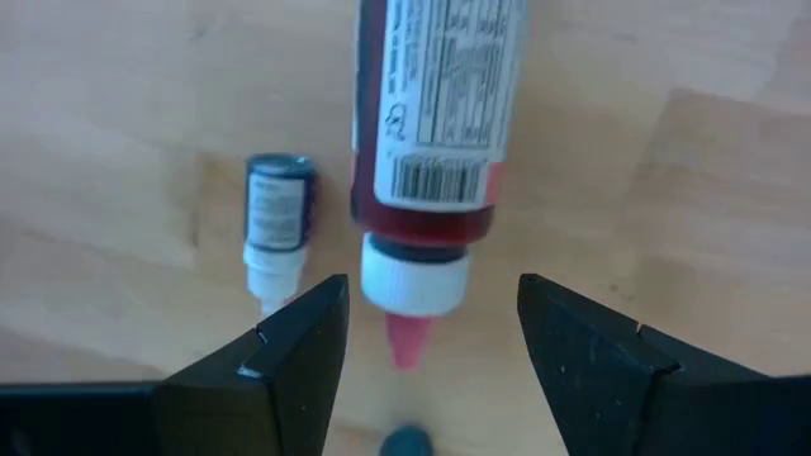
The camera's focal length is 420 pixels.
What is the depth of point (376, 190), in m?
0.09
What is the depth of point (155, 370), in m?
0.16
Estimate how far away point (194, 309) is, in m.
0.15
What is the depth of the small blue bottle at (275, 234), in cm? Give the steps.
Physical size ≈ 1.8 cm
Opposite edges: (243, 234), (309, 235)
Size in pixels = √((309 − 243)² + (235 − 234)²) = 66 px
Depth = focal length × physical size ÷ size in pixels = 420 × 1.8 ÷ 66 = 11.5 cm
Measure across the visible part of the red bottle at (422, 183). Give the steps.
Physical size ≈ 3.1 cm
Opposite edges: (351, 181), (497, 186)
Size in pixels = √((497 − 351)² + (186 − 181)²) = 146 px
